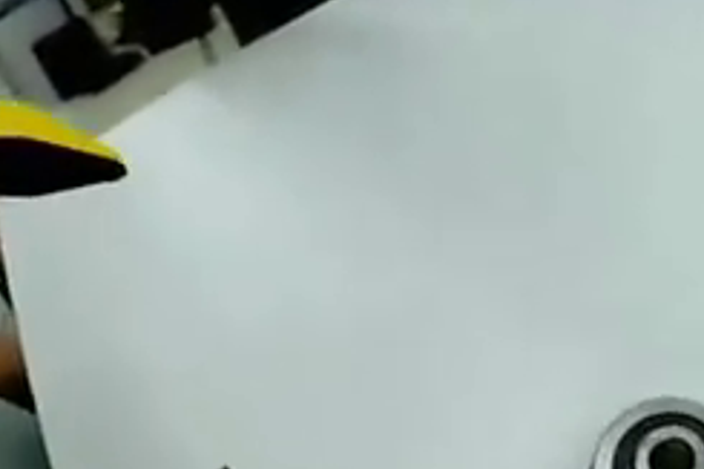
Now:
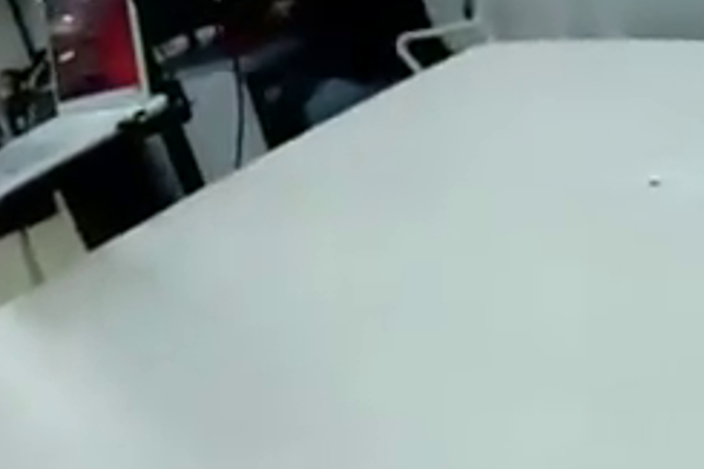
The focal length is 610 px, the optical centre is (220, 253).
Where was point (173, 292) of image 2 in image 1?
[401, 50]
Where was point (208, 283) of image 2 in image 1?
[441, 41]
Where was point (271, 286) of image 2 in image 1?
[519, 43]
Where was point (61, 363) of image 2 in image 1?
[277, 124]
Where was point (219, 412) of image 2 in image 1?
[495, 165]
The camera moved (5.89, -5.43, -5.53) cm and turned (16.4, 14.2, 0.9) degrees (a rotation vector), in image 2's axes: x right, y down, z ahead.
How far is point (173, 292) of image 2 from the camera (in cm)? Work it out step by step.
Match in image 1: (401, 50)
Lens distortion: too large to triangulate
Depth by eye ≈ 50.2 cm
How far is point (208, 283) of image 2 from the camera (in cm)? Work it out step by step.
Match in image 1: (441, 41)
Lens distortion: too large to triangulate
Depth by eye ≈ 49.4 cm
